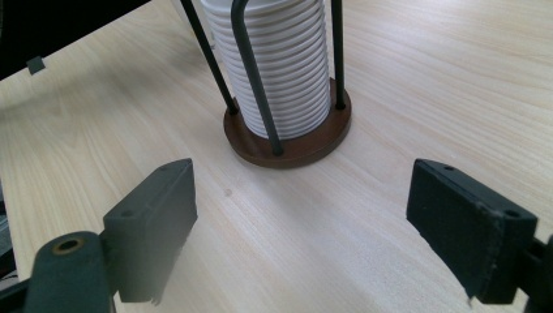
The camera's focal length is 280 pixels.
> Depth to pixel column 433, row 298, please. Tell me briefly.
I'd say 0.15 m.
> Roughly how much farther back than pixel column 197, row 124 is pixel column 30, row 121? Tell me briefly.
0.06 m more distance.
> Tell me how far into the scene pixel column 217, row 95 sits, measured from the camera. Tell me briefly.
The camera is 0.28 m from pixel column 217, row 95.
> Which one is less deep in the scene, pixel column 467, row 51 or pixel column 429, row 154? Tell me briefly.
Pixel column 429, row 154 is nearer.
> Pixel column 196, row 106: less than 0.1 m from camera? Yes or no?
No
